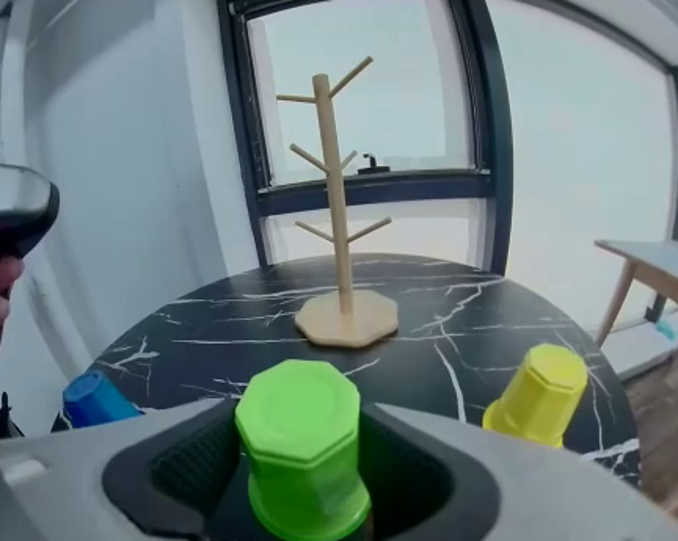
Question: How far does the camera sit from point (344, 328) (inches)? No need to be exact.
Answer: 13 inches

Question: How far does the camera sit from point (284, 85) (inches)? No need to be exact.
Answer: 30 inches

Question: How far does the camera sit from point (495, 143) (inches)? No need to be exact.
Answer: 29 inches

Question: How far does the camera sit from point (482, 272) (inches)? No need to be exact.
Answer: 19 inches

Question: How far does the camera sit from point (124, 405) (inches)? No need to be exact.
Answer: 6 inches

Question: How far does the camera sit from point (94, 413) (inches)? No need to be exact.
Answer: 5 inches

